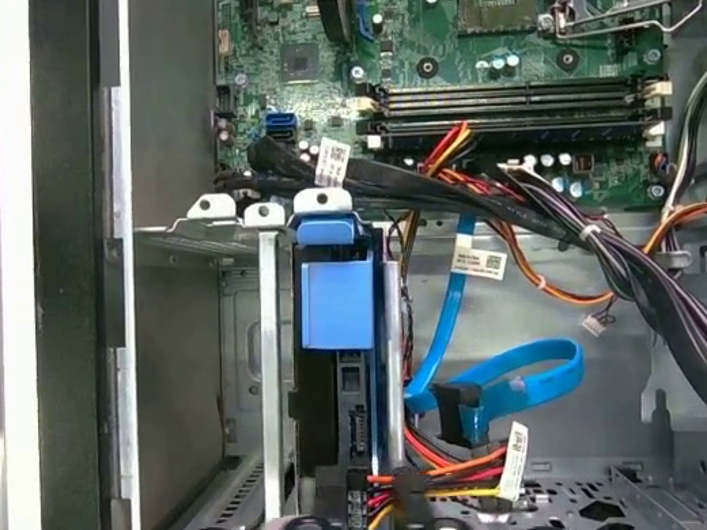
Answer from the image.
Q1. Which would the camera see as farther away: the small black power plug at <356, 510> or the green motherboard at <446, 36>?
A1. The green motherboard.

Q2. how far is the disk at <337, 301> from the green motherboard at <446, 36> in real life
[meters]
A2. Approximately 0.205 m.

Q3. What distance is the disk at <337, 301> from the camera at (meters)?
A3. Approximately 0.160 m.

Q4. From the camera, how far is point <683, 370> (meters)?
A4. Approximately 0.190 m.

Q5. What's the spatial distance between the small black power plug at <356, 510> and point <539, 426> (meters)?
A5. Approximately 0.191 m.

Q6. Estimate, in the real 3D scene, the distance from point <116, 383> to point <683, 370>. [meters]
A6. Approximately 0.188 m.

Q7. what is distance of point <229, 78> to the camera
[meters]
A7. Approximately 0.308 m.

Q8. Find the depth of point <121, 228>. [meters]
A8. Approximately 0.155 m.

